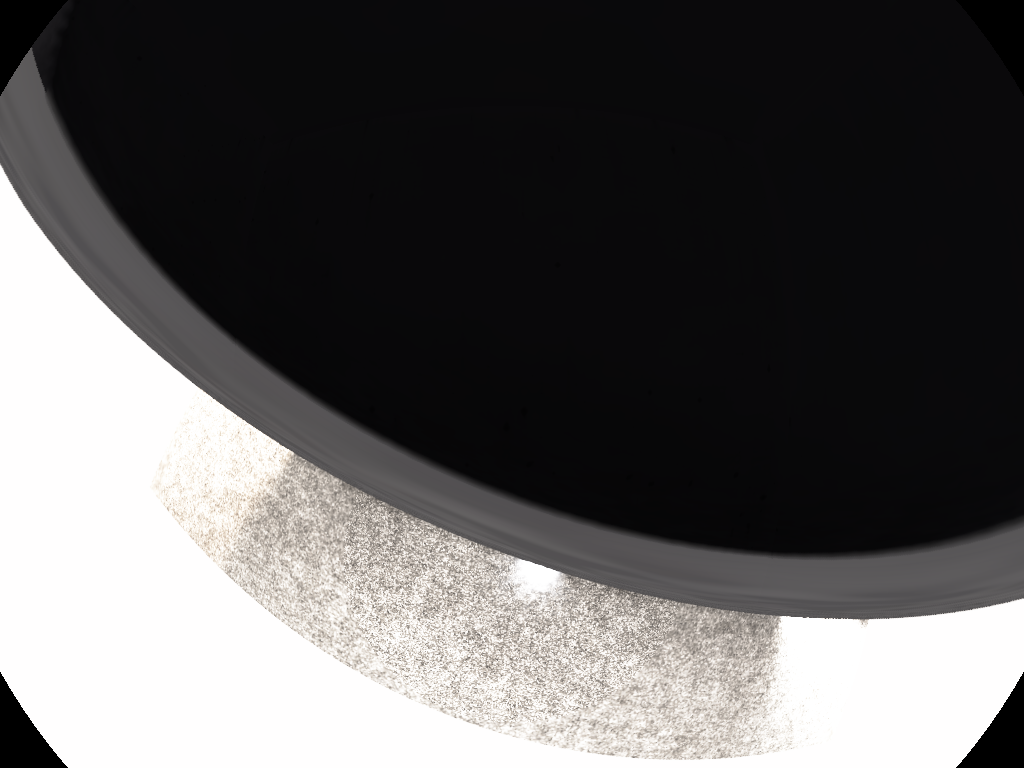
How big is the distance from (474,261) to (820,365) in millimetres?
114

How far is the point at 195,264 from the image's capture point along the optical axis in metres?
0.185

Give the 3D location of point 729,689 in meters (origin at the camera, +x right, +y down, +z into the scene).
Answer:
(1.105, 1.553, 1.070)

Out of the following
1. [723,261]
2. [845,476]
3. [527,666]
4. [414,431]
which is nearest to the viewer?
[723,261]

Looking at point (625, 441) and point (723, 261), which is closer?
point (723, 261)

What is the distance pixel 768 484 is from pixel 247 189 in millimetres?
294

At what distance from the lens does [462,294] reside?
0.121 metres

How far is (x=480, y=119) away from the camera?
6.2cm

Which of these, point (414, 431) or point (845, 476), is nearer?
point (845, 476)

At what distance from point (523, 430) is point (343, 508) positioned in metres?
1.726

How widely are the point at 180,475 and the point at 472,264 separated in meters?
2.777

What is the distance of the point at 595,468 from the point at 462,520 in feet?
0.599

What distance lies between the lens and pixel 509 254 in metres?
0.097

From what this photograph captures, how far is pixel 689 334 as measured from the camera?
0.096m

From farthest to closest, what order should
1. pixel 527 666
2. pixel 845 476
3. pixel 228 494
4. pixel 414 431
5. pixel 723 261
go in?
pixel 228 494 > pixel 527 666 > pixel 414 431 > pixel 845 476 > pixel 723 261

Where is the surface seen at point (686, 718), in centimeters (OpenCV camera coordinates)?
(85.7, 164.2, 102.4)

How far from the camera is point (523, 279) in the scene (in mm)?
104

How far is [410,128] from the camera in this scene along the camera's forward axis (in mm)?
68

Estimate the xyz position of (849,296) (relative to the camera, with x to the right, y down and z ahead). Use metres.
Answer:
(0.085, -0.022, 0.058)

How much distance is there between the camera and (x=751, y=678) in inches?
42.43

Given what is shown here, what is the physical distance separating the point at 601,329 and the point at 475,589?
5.331 ft

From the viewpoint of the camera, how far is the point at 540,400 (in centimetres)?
17.0
